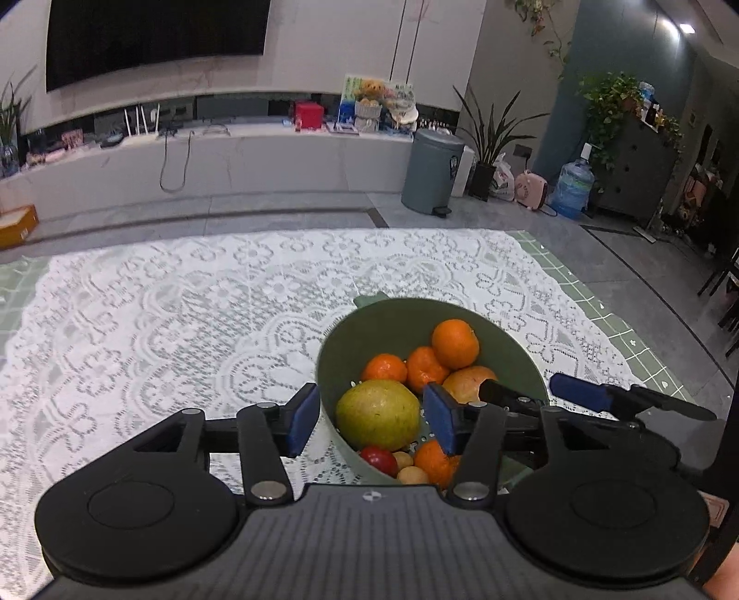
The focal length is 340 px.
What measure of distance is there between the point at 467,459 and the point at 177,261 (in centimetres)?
50.3

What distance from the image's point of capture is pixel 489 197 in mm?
2072

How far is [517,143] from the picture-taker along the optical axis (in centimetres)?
210.9

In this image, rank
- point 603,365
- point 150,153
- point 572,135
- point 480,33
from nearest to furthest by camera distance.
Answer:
point 603,365
point 150,153
point 480,33
point 572,135

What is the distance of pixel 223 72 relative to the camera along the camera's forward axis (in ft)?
4.341

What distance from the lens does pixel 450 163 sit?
153.8cm

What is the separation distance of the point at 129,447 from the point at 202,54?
1.823m

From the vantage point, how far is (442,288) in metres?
0.500

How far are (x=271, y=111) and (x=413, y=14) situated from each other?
97.5 cm

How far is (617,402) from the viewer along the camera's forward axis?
6.81 inches

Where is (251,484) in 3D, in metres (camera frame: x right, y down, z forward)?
(-0.025, 0.037, 0.062)

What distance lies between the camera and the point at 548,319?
1.593ft

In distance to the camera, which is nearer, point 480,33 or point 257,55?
point 257,55

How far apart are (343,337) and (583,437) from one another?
23.8 cm

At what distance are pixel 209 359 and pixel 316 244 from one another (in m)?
0.268

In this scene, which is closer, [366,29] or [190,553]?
[190,553]

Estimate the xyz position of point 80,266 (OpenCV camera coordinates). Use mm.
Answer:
(-471, -69, 406)

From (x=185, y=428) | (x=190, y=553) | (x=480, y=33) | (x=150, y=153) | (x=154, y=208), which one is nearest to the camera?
(x=190, y=553)

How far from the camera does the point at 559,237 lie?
1865 mm

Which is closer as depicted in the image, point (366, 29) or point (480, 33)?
point (366, 29)

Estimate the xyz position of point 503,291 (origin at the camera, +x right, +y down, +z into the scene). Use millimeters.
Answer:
(212, -27, 527)

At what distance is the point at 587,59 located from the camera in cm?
166.9

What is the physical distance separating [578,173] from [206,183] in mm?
2380
